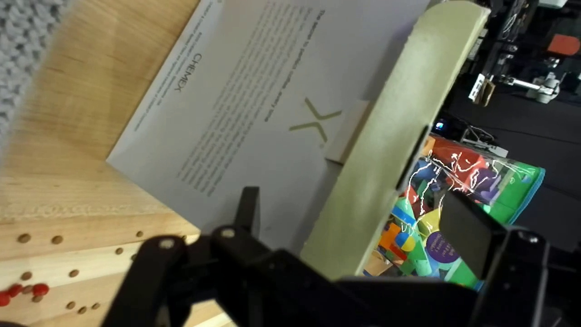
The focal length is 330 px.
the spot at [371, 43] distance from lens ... 6.4 inches
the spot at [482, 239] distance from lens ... 5.0 inches
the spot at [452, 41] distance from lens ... 5.8 inches
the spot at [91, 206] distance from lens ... 9.0 inches
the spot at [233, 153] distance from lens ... 7.2 inches
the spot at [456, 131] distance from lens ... 215.6 inches
